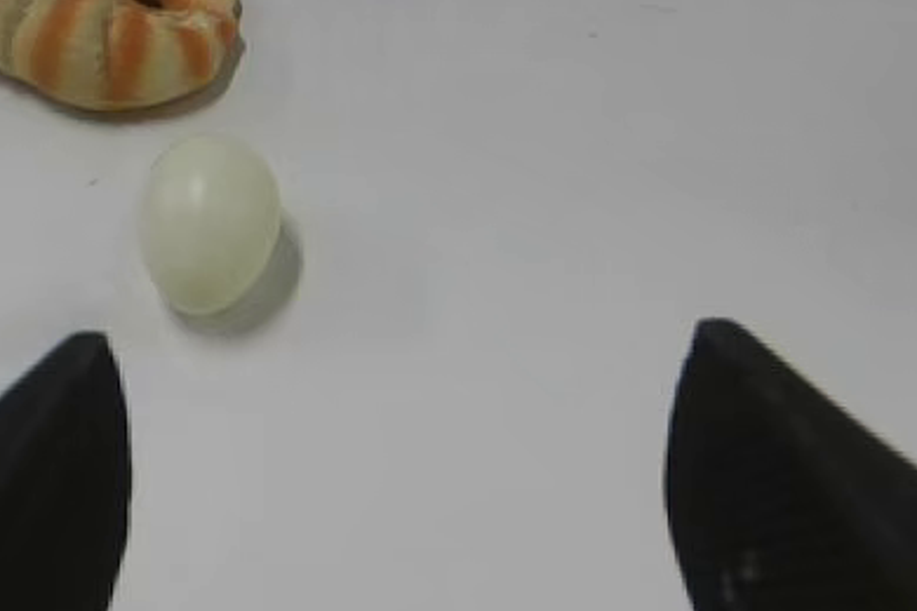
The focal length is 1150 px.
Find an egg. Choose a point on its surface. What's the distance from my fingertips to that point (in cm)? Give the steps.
Where the fingertips would meet: pixel (408, 424), depth ≈ 12.1 cm
Egg: pixel (212, 212), depth ≈ 35.1 cm
Ahead = object depth - fingertip depth = 35.1 - 12.1 = 23.0 cm
Right of the fingertips ≈ -6.2 cm
Down from the fingertips ≈ -1.6 cm
Distance = sqrt(ahead^2 + right^2 + down^2) = sqrt(23.0^2 + (-6.2)^2 + (-1.6)^2) = 23.9 cm
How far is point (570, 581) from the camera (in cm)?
34.0
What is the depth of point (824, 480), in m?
0.089
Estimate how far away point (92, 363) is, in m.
0.108
